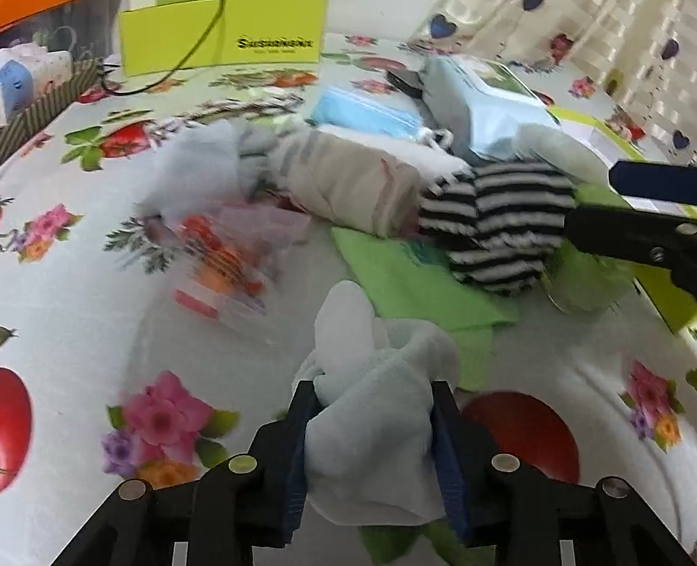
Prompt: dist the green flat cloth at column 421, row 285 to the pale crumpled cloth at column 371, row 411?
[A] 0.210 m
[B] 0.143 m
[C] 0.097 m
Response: C

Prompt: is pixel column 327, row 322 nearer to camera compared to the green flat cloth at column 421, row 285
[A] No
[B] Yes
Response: B

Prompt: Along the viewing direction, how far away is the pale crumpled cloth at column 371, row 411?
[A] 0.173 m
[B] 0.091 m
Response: B

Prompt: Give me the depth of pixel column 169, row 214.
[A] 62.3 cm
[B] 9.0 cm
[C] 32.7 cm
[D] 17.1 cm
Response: D

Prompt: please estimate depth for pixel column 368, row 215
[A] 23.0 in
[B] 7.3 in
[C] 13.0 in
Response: B

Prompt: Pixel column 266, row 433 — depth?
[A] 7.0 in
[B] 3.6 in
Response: B

